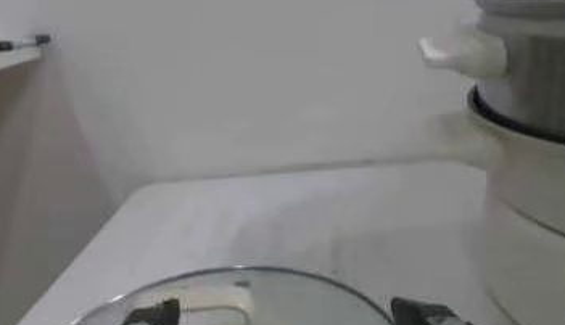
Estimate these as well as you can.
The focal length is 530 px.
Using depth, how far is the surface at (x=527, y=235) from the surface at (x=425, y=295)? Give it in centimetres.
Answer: 11.3 cm
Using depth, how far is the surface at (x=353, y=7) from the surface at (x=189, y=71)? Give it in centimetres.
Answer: 22.5 cm
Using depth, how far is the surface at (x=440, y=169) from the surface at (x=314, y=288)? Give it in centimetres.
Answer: 29.6 cm
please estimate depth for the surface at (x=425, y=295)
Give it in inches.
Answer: 16.7 in
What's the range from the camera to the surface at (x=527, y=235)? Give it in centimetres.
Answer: 33.7 cm
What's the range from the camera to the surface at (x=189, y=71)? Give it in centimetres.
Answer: 70.0 cm
